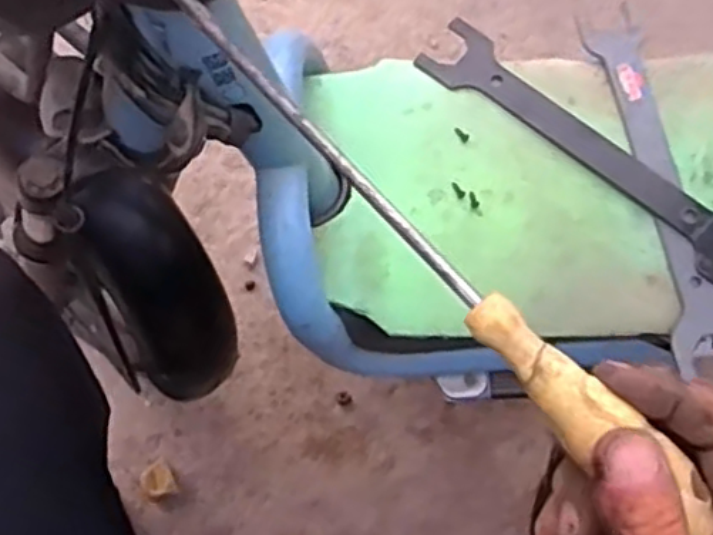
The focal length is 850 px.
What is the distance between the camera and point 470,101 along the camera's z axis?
744 millimetres

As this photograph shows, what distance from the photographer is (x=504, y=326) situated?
0.283 meters

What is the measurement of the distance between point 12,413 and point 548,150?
1.532ft

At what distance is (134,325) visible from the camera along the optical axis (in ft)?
2.545

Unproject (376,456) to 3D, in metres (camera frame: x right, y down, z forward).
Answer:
(0.022, 0.210, 0.948)

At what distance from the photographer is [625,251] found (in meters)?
0.709

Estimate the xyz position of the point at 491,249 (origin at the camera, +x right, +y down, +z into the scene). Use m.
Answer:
(0.110, -0.014, 0.694)

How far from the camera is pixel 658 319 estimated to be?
2.264 ft

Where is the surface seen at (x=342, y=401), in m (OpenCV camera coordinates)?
(-0.016, 0.154, 0.971)

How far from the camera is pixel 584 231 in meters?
0.698

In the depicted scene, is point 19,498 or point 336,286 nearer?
point 19,498

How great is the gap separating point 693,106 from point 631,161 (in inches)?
3.01

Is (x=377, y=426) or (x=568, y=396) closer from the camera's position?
(x=568, y=396)

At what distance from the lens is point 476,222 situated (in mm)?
702

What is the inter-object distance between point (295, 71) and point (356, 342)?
0.222 meters

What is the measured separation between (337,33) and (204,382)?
62.2 cm

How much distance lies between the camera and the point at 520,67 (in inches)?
29.82

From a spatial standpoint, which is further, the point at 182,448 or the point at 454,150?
the point at 182,448

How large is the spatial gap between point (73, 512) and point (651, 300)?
0.466 metres

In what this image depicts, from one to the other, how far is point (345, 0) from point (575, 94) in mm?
605

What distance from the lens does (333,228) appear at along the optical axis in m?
0.684

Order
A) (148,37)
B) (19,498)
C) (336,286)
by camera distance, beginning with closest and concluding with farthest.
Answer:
(148,37) → (19,498) → (336,286)

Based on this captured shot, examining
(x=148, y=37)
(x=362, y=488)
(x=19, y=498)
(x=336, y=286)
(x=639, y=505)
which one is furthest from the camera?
(x=362, y=488)
